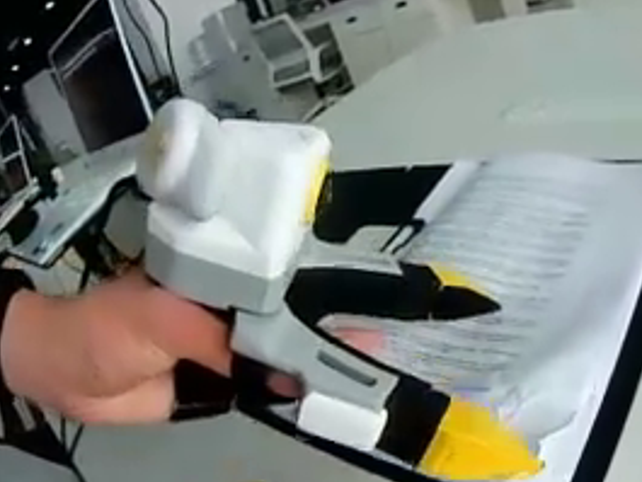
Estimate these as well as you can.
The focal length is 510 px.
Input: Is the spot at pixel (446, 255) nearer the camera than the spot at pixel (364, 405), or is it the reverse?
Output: The spot at pixel (364, 405)
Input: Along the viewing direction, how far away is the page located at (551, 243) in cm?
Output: 32.3 centimeters
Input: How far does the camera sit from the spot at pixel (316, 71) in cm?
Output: 328.8 centimeters
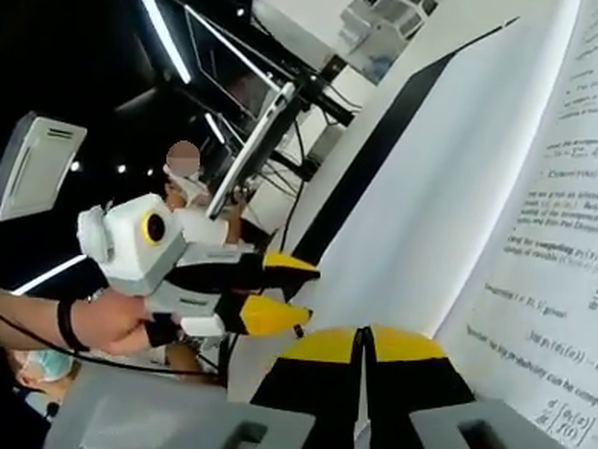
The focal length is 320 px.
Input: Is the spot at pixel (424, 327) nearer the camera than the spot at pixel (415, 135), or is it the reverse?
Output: The spot at pixel (424, 327)
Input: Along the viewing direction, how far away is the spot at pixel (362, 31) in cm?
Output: 329.2 centimeters
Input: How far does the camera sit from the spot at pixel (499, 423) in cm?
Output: 4.8 centimeters
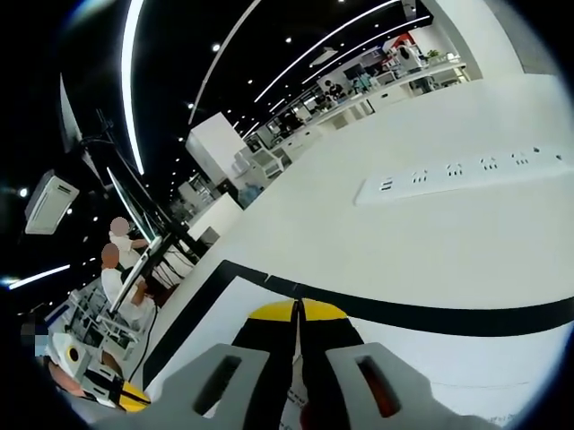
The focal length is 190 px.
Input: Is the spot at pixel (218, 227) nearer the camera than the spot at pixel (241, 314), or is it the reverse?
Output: The spot at pixel (241, 314)
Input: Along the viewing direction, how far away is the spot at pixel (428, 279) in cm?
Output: 9.2 centimeters
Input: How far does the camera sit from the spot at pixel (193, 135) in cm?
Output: 374.7 centimeters
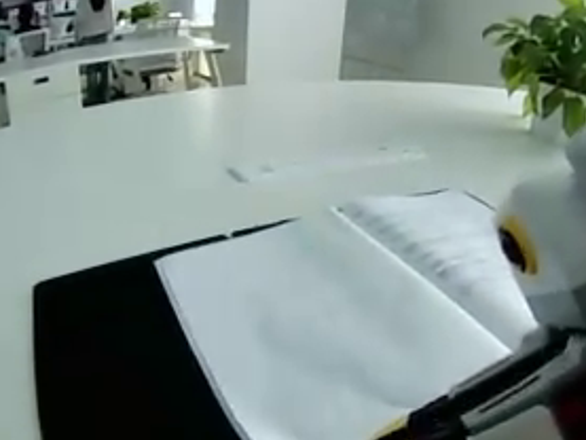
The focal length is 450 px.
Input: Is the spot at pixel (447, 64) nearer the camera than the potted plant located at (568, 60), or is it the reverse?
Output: The potted plant located at (568, 60)
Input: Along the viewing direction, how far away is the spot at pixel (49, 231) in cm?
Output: 42.1 centimeters
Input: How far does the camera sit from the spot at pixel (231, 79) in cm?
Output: 299.0 centimeters
